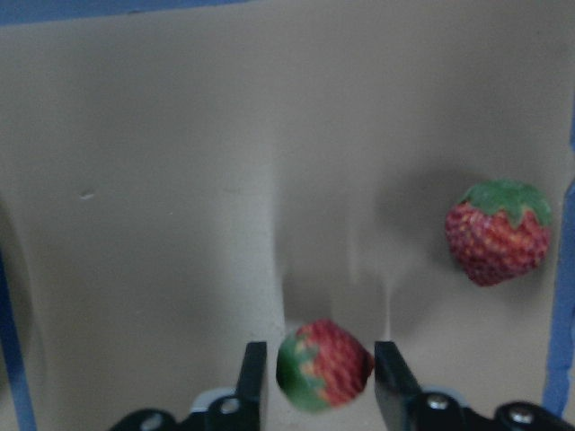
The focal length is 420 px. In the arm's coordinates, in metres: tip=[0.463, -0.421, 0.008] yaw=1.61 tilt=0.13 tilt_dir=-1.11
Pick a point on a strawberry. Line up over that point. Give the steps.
Strawberry: pixel (498, 233)
Spot straight below the gripper: (320, 367)
Error right in the image ≈ 0.055 m
Error up in the image ≈ 0.056 m
Image right, in the arm's axes = (cos(yaw), sin(yaw)) = (cos(1.61), sin(1.61)) = (-0.039, 0.999)
Image up, in the arm's axes = (-sin(yaw), cos(yaw)) = (-0.999, -0.039)
Move = error right × image right + error up × image up = 0.055 × (-0.039, 0.999) + 0.056 × (-0.999, -0.039) = (-0.058, 0.053) m
New position = tip + move = (0.463, -0.421) + (-0.058, 0.053) = (0.405, -0.368) m
Length of the move = √((-0.058)² + 0.053²) = 0.079 m
Lined up already (within 0.02 m)? 0.079 ≥ 0.02, so no
